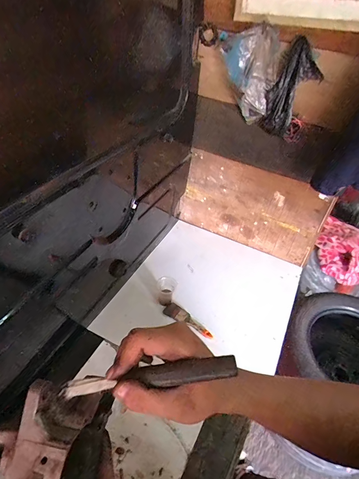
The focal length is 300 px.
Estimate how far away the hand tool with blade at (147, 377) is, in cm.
26.8
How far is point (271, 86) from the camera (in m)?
0.859
